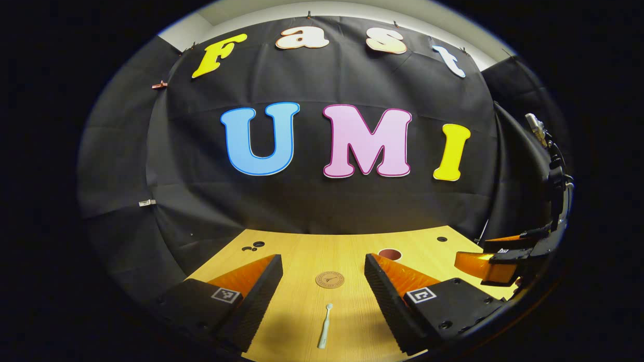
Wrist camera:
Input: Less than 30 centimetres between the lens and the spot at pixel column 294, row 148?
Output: Nope.
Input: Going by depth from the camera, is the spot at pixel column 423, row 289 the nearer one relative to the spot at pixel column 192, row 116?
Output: Yep.
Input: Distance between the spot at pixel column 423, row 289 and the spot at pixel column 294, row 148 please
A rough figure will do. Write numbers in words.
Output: Sixty centimetres.
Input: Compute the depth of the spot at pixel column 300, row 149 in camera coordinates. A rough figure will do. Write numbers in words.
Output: Sixty-one centimetres.
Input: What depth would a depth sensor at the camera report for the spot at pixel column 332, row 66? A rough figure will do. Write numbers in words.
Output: Fifty-three centimetres.
